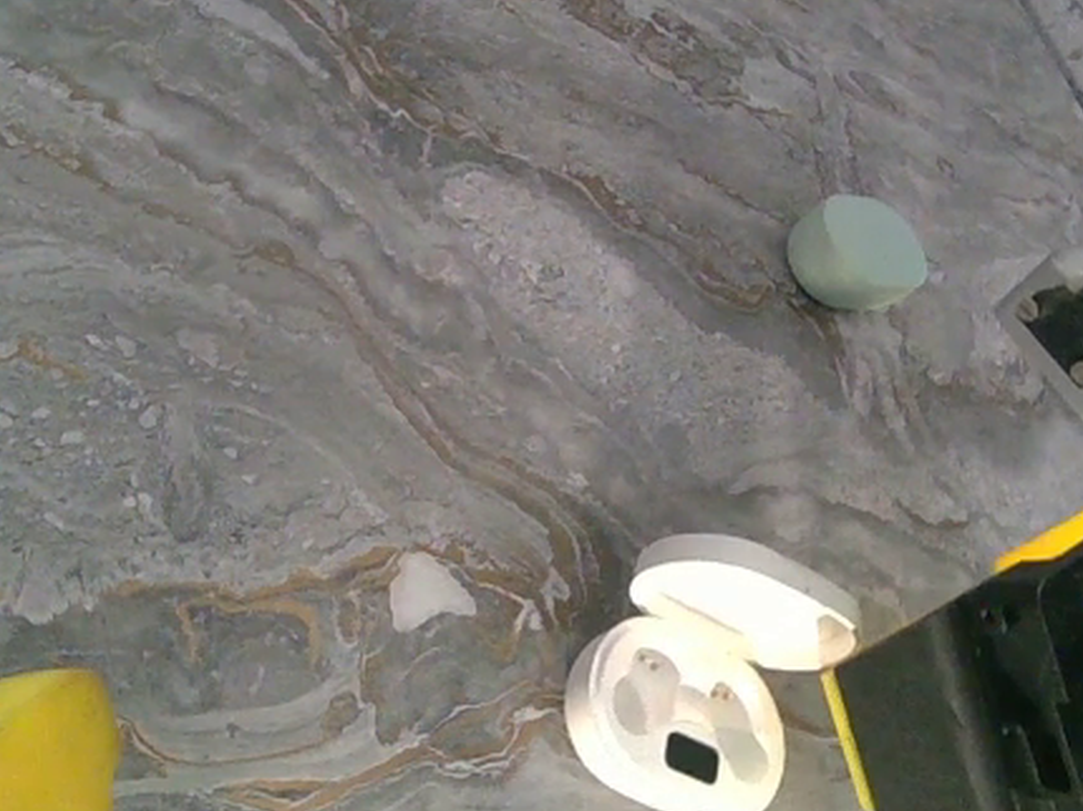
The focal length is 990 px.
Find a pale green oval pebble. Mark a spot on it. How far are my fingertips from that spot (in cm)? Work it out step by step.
Where the fingertips would meet: at (603, 718), depth: about 9.3 cm
Pale green oval pebble: at (857, 253), depth: about 36.0 cm
Forward = object depth - fingertip depth = 36.0 - 9.3 = 26.7 cm
Right of the fingertips: about 9.6 cm
Down from the fingertips: about -6.9 cm
Straight-line distance = sqrt(forward^2 + right^2 + down^2) = sqrt(26.7^2 + 9.6^2 + (-6.9)^2) = 29.2 cm
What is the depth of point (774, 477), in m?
0.316
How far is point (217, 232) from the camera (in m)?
0.239
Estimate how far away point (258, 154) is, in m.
0.256
